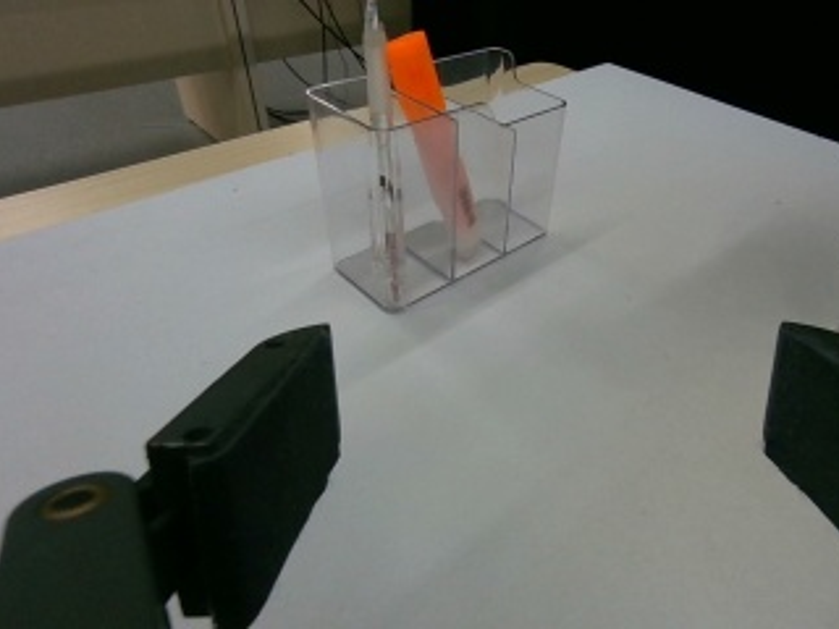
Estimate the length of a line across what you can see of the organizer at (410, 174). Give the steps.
Physical size ≈ 13.3 cm
Opposite edges: (323, 205), (556, 154)
Size in the image = √((556 − 323)² + (205 − 154)²) = 239 px
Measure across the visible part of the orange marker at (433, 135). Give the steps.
Physical size ≈ 11.4 cm
Opposite edges: (401, 35), (471, 252)
Size in the image = √((471 − 401)² + (252 − 35)²) = 228 px
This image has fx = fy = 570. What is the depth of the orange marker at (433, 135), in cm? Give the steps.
Distance = focal length × physical size ÷ size in the image = 570 × 11.4 ÷ 228 = 28.5 cm
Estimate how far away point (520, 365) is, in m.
0.28
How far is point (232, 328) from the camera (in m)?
0.29
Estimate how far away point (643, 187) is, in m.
0.44
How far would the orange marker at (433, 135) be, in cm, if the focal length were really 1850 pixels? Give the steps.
Distance = focal length × physical size ÷ size in the image = 1850 × 11.4 ÷ 228 = 92.5 cm
